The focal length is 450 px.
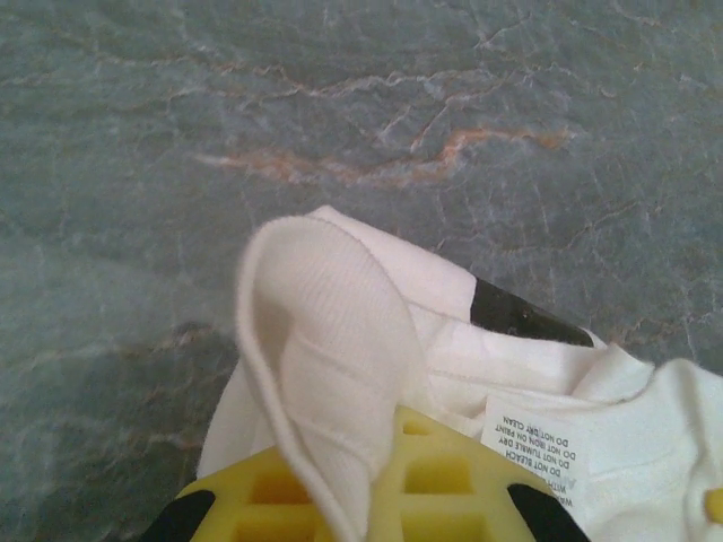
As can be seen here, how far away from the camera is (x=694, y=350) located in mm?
221

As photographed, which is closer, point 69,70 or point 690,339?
point 69,70

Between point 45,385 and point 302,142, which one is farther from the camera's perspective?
point 302,142

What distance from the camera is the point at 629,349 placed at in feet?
0.651

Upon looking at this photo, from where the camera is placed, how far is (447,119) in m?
0.181

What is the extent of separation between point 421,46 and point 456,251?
0.289ft

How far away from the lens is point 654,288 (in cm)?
21.9

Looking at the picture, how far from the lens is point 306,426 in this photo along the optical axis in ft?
0.201

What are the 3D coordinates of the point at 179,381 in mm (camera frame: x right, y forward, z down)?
(-46, 115, 28)

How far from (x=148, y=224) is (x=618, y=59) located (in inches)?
10.64

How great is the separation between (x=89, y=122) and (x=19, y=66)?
2.1 cm

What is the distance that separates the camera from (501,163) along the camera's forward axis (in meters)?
0.189

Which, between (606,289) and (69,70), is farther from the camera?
(606,289)

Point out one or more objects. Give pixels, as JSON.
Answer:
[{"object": "care label", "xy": [537, 446]}]

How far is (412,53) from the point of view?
180 millimetres

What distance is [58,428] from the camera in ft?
0.333

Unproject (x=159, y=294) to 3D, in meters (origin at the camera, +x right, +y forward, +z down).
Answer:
(-0.052, 0.118, 0.006)

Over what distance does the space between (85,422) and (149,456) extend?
1.7cm
